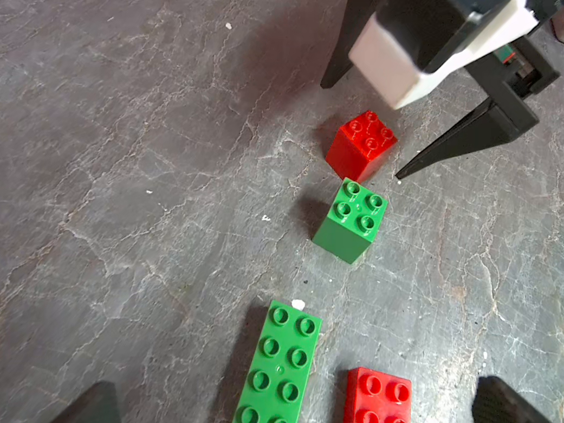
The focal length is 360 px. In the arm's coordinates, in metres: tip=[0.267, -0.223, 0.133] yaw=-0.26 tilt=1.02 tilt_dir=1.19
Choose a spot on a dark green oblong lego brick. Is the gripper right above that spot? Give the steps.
Dark green oblong lego brick: pixel (266, 415)
Where the gripper would land: (257, 410)
Error right in the picture ≈ 0.005 m
Error up in the picture ≈ -0.002 m
Picture right, in the arm's axes = (cos(yaw), sin(yaw)) = (cos(-0.26), sin(-0.26)) = (0.966, -0.257)
Picture up, in the arm's axes = (-sin(yaw), cos(yaw)) = (0.257, 0.966)
Move = error right × picture right + error up × picture up = 0.005 × (0.966, -0.257) + (-0.002) × (0.257, 0.966) = (0.004, -0.003) m
Target = tip + move = (0.267, -0.223) + (0.004, -0.003) = (0.271, -0.226) m
Length of the move = √(0.004² + (-0.003)²) = 0.005 m
Lined up (within 0.02 m)? 0.005 < 0.02, so yes
